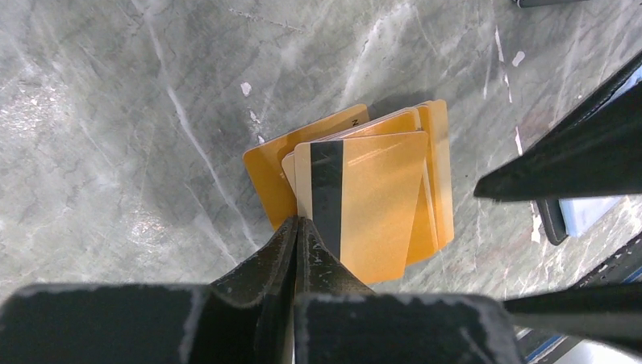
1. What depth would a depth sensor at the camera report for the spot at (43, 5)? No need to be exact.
about 9 centimetres
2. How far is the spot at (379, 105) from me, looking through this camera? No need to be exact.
about 15 centimetres
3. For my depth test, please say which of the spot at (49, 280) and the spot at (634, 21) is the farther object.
the spot at (634, 21)
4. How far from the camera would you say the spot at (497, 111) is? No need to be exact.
about 17 centimetres
